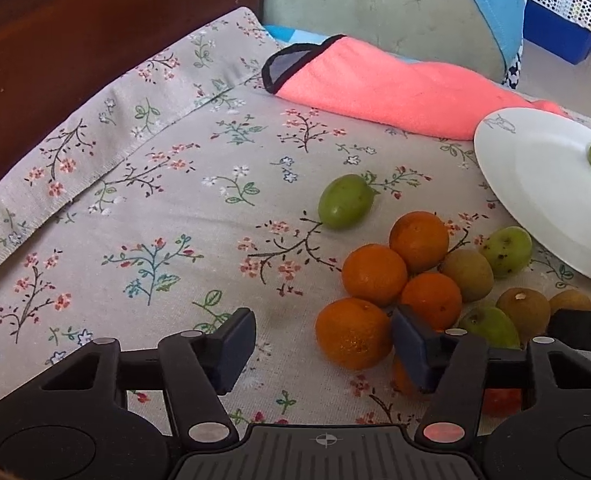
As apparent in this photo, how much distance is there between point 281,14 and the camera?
46.6cm

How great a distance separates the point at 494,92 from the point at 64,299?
1.243 feet

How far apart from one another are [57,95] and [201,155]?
0.123m

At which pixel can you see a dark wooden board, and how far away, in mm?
(58, 8), 209 mm

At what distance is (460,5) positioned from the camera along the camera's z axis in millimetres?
360

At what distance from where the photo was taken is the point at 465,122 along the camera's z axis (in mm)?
297

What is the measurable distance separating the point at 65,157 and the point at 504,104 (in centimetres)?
36.2

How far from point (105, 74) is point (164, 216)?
145 millimetres

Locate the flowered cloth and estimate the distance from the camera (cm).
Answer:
(155, 181), 25.6 cm

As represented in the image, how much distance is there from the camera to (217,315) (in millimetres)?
194

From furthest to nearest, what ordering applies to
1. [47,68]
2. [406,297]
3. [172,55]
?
[172,55], [47,68], [406,297]

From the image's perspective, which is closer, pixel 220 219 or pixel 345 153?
pixel 220 219

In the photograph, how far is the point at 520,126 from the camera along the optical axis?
11.78 inches

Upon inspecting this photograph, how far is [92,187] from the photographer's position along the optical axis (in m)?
0.255

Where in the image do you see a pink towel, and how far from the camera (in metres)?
(408, 100), 0.300 metres

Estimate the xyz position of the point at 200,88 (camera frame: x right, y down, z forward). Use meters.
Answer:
(-0.084, -0.129, 0.323)

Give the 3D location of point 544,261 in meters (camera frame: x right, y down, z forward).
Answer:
(0.153, 0.015, 0.215)

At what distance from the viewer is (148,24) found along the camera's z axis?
0.971ft

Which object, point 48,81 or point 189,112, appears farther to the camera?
point 189,112

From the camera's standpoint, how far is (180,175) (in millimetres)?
259
